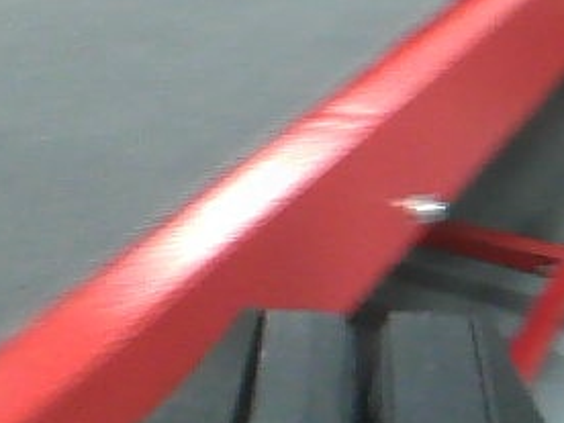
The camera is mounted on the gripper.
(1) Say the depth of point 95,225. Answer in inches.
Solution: Roughly 15.6 inches
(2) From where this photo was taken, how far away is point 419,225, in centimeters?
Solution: Roughly 51.1 centimeters
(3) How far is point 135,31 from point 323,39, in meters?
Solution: Roughly 0.114 meters
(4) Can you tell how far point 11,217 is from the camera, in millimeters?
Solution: Roughly 408 millimeters
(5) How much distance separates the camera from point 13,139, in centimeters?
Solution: Roughly 47.2 centimeters
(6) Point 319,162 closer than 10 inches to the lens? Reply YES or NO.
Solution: NO
